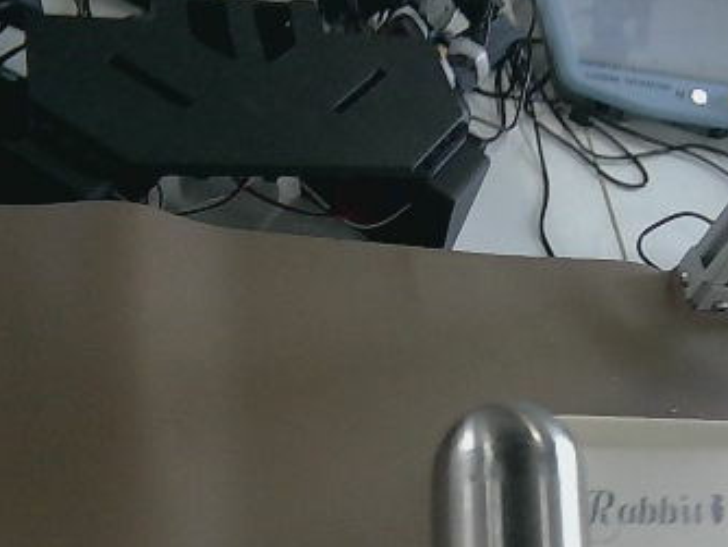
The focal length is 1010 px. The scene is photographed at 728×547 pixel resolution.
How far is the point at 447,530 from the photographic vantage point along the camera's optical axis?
129mm

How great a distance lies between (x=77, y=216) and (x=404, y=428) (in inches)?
7.81

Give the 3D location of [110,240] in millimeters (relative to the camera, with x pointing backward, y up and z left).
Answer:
(-527, 17, 128)

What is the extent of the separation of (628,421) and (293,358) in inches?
7.05

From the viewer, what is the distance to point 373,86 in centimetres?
64.7

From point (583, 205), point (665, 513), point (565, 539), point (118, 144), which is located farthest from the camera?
point (583, 205)

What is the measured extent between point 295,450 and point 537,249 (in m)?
0.34

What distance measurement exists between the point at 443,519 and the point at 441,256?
0.45m

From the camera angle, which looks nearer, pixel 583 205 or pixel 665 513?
pixel 665 513

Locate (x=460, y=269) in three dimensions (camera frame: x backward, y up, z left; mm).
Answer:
(-578, 3, -56)

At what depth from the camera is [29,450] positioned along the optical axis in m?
0.45

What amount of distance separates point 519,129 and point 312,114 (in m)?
0.29

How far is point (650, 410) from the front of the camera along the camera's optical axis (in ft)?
1.78

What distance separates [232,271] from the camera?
21.20 inches

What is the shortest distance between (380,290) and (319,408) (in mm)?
88

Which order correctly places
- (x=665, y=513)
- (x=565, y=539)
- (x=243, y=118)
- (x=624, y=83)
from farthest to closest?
(x=624, y=83)
(x=243, y=118)
(x=665, y=513)
(x=565, y=539)

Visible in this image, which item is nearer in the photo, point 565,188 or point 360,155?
point 360,155

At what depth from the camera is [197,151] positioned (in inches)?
22.32

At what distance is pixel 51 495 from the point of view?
436mm

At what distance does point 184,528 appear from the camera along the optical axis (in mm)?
438

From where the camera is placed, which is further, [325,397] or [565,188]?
[565,188]

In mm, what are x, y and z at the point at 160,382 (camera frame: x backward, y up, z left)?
(-485, -51, 95)

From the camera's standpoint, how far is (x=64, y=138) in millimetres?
561
